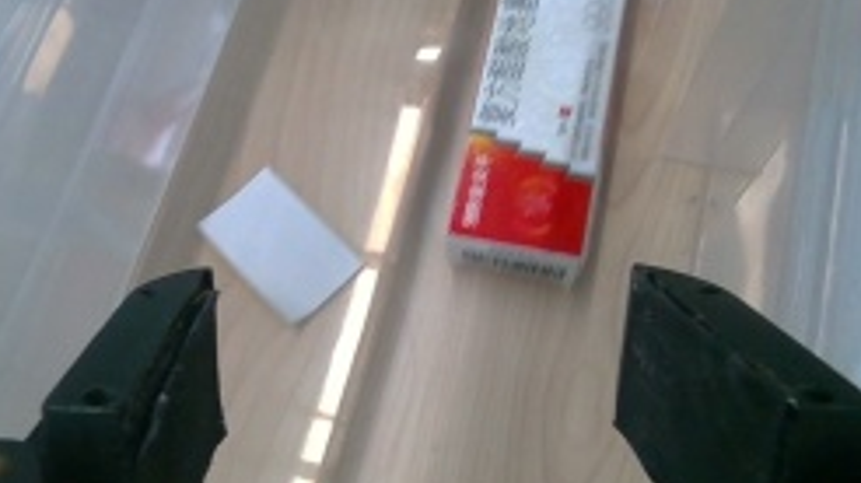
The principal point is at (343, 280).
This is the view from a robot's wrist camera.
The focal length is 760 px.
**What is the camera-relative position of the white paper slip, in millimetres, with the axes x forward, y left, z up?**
(259, 22, 13)

